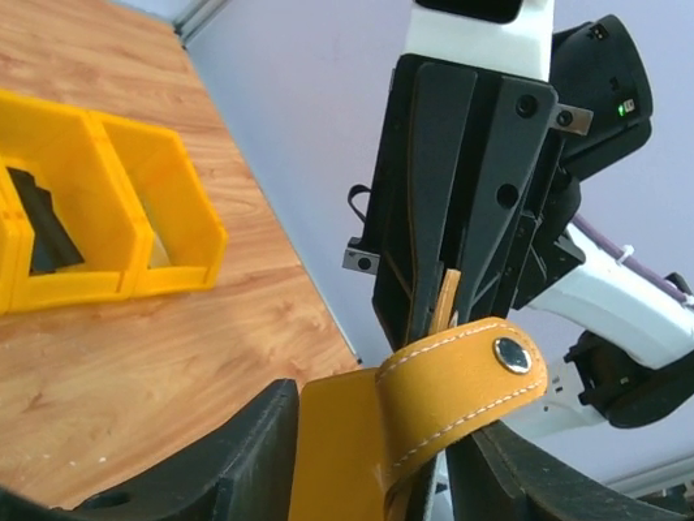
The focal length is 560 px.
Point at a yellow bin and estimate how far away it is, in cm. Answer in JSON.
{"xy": [41, 136], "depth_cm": 51.6}
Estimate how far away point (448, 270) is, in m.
0.19
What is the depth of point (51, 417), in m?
0.45
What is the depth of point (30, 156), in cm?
53.1
